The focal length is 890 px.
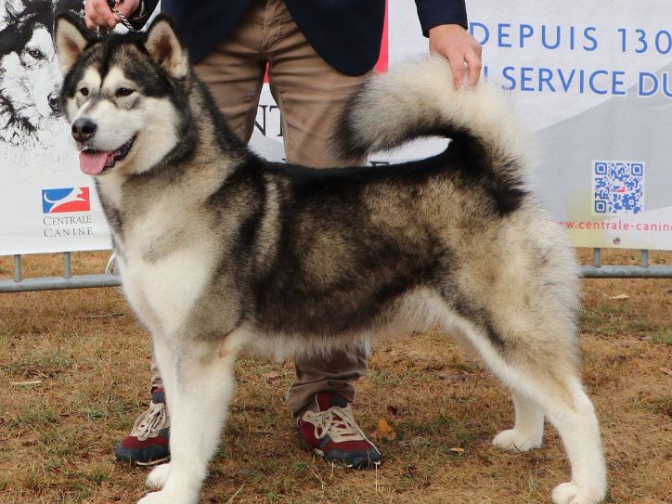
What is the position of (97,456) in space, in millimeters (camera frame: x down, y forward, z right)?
(864, 3763, -1007)

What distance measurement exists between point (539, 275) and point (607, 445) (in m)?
1.14

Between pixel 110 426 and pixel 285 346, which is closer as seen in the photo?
pixel 285 346

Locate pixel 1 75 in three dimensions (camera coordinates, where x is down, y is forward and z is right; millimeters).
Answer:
(-1103, 5656, -2095)

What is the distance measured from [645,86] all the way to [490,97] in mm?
2839

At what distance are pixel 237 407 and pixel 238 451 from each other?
1.95 feet

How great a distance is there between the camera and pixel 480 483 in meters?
3.43

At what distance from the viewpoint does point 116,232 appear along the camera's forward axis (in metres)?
3.21

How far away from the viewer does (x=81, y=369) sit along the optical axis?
4996 millimetres

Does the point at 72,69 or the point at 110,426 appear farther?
the point at 110,426

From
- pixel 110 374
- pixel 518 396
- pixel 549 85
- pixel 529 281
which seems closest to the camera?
pixel 529 281

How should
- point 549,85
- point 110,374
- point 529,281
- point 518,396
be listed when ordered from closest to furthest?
1. point 529,281
2. point 518,396
3. point 110,374
4. point 549,85

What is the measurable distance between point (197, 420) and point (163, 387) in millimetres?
558

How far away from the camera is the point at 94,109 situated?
2.93 metres

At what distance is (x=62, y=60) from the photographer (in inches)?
125

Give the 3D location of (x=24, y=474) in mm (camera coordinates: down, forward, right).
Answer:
(867, 3465, -1211)

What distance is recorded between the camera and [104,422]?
415 centimetres

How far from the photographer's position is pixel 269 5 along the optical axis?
3641 mm

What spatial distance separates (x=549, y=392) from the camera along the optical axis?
10.2 ft

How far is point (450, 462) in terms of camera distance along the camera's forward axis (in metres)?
3.66

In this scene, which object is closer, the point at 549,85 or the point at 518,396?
the point at 518,396

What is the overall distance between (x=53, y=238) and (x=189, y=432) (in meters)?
3.01

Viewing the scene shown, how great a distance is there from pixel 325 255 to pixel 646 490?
1501 millimetres
